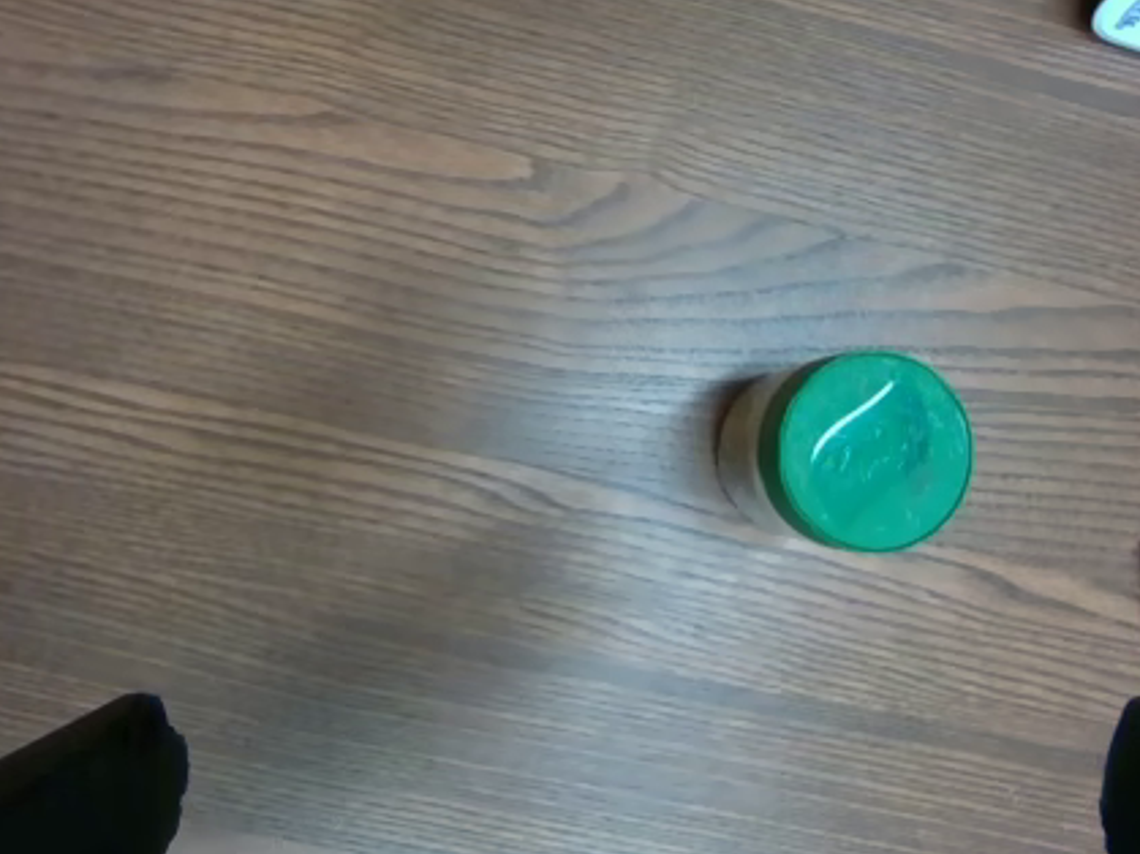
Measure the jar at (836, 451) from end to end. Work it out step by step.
True span ~ 9.2 cm
Endpoints: (719, 451), (972, 451)
Span in pixels = 972 - 719 = 253 px
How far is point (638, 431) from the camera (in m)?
0.36
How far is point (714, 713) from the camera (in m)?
0.36
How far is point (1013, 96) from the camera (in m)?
0.38
